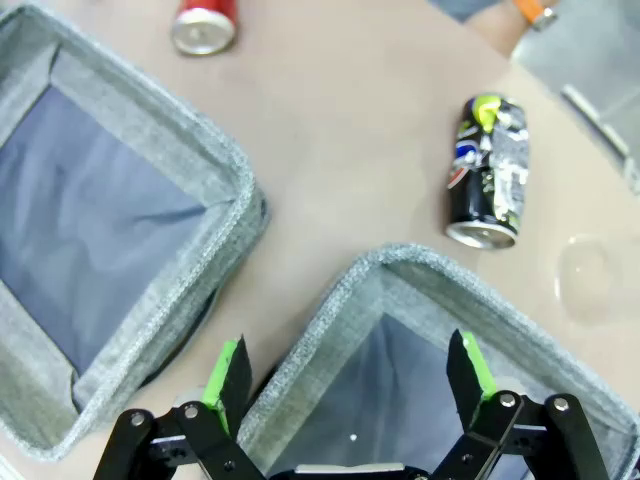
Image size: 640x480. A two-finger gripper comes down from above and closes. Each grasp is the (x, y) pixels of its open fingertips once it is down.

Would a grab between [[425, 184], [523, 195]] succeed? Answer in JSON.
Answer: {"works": true}

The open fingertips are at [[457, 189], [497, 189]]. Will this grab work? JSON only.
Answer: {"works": false, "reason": "too_narrow"}

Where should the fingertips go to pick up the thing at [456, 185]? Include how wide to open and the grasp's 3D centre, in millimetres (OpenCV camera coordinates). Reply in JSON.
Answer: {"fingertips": [[419, 196], [520, 231]], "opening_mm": 90, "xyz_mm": [115, -26, 254]}

